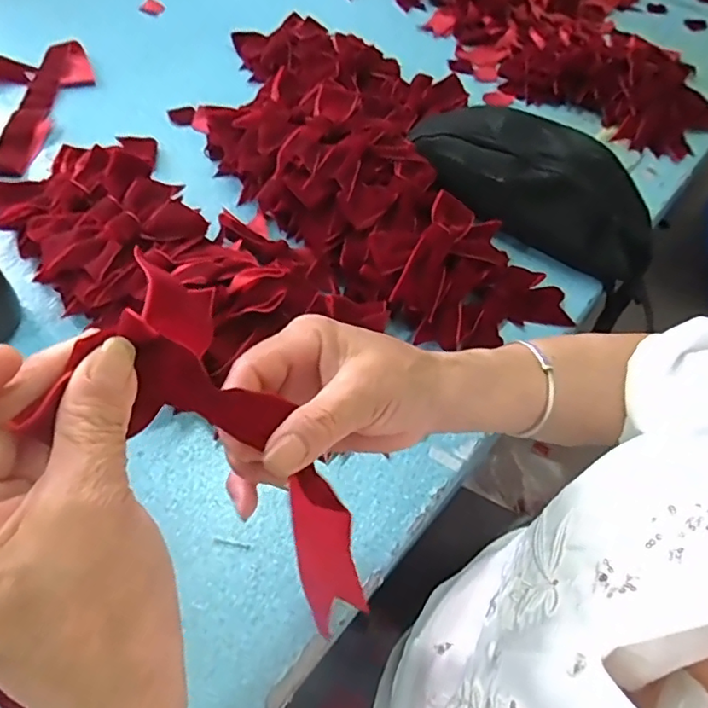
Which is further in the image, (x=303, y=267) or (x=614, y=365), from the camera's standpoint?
(x=303, y=267)

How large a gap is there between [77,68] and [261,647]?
2.308ft

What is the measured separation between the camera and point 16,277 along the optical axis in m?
0.516

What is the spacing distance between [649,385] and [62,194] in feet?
1.706

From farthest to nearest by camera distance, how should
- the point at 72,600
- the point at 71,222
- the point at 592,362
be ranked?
1. the point at 71,222
2. the point at 592,362
3. the point at 72,600

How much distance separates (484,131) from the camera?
56.6cm

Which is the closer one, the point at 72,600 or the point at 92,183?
the point at 72,600

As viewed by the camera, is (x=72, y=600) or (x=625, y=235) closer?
(x=72, y=600)

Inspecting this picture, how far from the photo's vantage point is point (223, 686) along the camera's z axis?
354mm

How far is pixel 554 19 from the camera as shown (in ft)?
2.748

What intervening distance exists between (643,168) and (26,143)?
2.323 feet

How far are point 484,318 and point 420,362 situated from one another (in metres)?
0.271

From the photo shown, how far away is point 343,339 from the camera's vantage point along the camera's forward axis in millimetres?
270

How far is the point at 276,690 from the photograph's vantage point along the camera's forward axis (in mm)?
350

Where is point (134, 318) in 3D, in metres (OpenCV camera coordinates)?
(-0.076, -0.012, 0.194)

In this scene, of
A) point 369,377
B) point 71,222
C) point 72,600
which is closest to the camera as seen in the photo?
point 72,600

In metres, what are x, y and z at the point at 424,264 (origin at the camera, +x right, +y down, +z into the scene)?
(0.060, -0.077, 0.483)

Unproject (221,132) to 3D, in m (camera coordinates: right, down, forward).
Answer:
(-0.141, -0.236, 0.598)

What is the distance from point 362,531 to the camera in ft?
1.352

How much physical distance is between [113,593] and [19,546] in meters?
0.028

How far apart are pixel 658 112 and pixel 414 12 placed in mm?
417

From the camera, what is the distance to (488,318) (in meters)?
0.530

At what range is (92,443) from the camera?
0.172 metres
